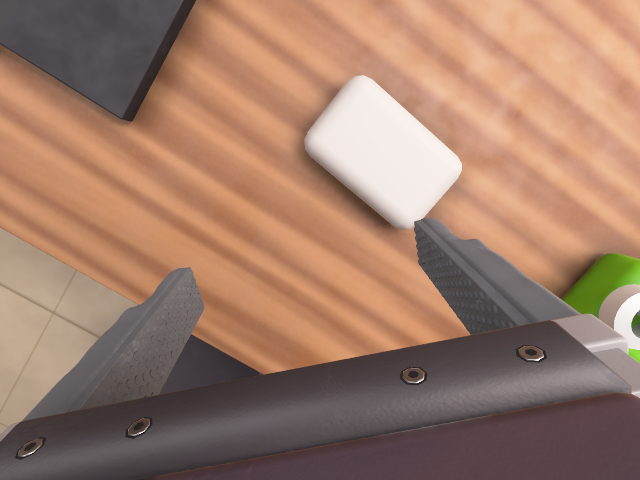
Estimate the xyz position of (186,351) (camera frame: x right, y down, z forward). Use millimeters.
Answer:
(-340, 284, 945)

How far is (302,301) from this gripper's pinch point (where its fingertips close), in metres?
0.22

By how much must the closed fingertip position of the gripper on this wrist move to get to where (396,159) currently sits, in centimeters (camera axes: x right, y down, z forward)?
(7.7, -8.7, 15.5)

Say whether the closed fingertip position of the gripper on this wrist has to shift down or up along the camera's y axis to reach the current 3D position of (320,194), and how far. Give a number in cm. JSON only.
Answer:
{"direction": "up", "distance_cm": 5.9}

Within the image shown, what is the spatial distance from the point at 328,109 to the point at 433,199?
0.13 m

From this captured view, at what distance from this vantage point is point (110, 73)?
331 mm

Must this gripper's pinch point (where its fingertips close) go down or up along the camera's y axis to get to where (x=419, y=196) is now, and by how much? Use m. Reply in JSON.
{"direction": "up", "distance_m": 0.054}

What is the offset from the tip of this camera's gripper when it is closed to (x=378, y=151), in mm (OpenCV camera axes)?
(60, -94, 153)

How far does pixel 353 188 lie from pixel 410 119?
0.08 meters

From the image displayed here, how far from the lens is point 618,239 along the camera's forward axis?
395 mm

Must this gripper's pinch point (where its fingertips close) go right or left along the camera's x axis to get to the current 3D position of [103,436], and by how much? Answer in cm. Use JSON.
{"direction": "left", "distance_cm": 3.2}

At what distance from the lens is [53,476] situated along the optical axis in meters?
0.06

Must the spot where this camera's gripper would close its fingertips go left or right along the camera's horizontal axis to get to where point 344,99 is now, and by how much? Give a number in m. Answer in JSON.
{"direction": "right", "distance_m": 0.029}

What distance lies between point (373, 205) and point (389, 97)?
9.9 cm

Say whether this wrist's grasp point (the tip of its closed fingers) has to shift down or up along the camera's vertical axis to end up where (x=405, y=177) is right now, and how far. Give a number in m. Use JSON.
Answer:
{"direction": "up", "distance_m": 0.071}

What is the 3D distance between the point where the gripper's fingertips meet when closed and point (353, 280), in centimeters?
21.9

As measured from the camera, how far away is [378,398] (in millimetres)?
62

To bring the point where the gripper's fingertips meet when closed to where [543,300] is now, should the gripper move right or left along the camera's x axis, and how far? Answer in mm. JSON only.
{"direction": "right", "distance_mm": 65}

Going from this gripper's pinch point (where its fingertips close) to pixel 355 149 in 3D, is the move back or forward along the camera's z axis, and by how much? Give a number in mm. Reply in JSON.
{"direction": "forward", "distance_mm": 152}

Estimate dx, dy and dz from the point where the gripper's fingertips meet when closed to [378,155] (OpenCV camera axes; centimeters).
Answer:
(6.0, -9.0, 15.4)
